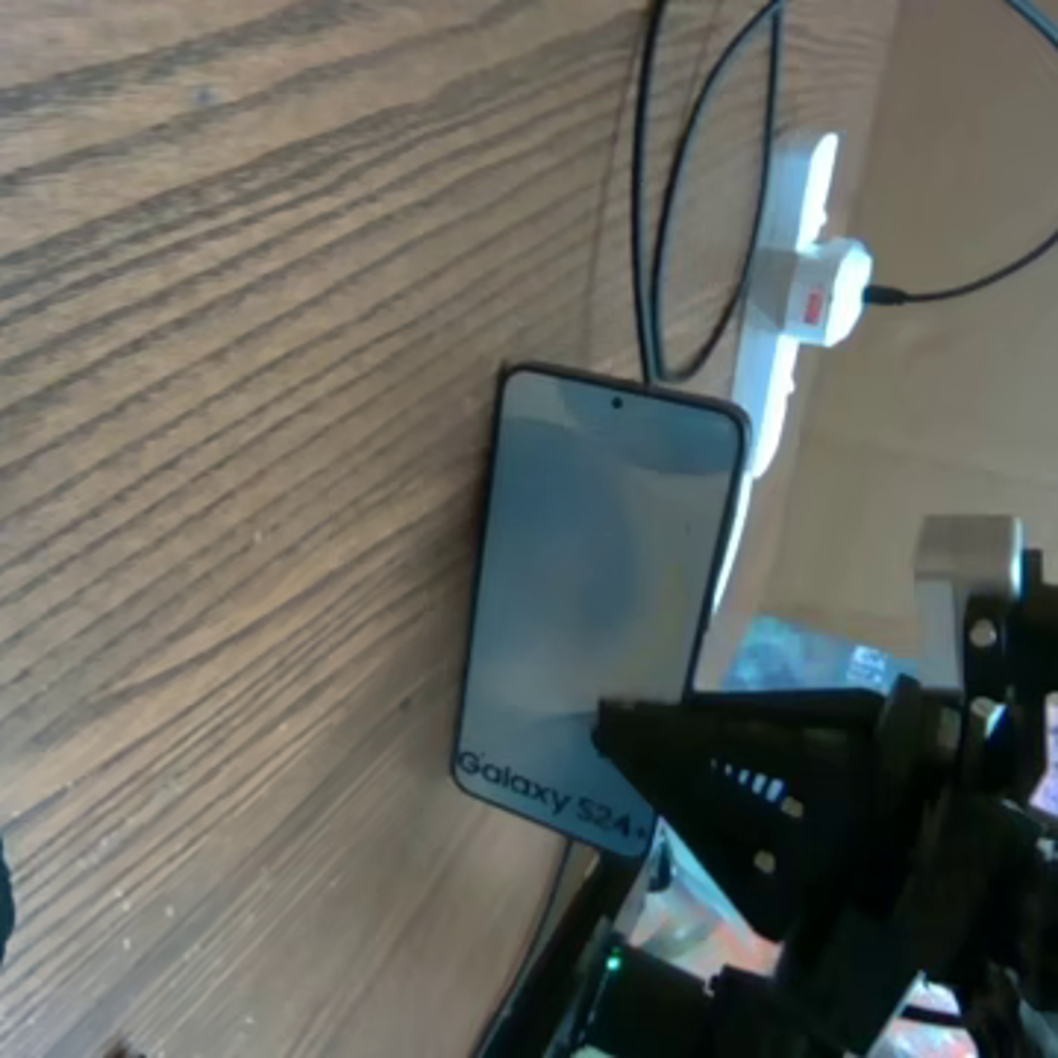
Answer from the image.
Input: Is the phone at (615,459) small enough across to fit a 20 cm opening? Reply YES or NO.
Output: YES
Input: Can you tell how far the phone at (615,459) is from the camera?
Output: 11 in
